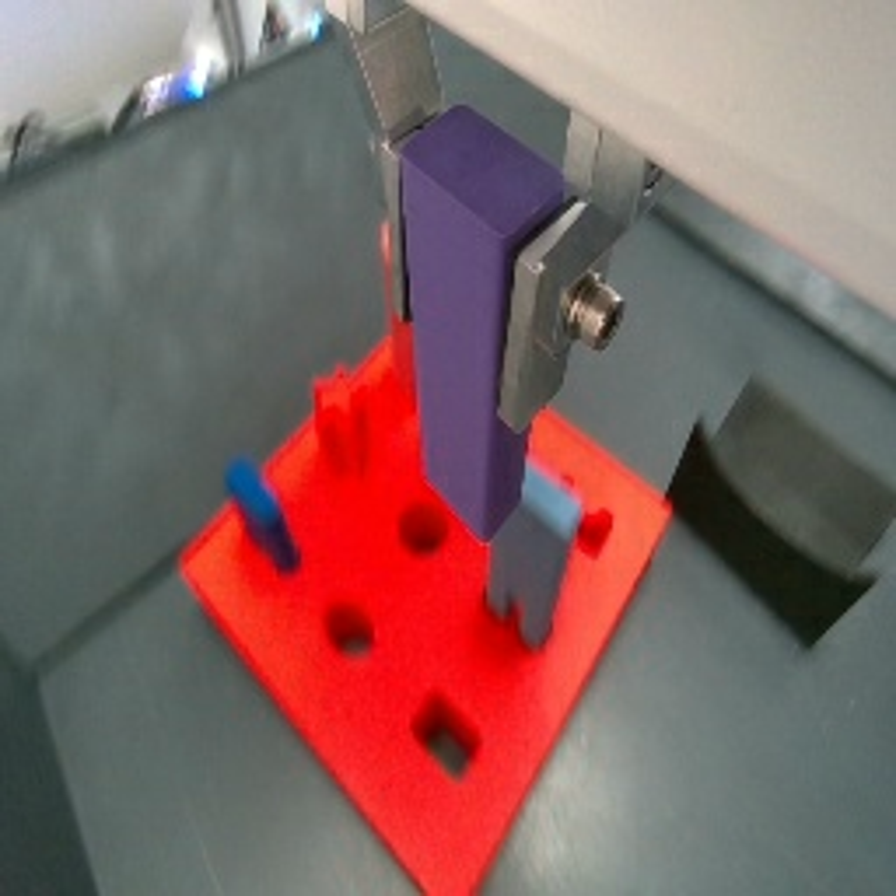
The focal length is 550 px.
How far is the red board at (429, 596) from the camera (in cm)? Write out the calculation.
Real span ≈ 23.0 cm
Endpoints: (271, 462), (567, 713)
Apparent span = √((567 − 271)² + (713 − 462)²) = 388 px
Distance = focal length × real span / apparent span = 550 × 23.0 / 388 = 32.6 cm
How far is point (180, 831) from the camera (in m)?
0.324
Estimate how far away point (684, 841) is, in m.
0.317
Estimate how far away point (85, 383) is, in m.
0.373
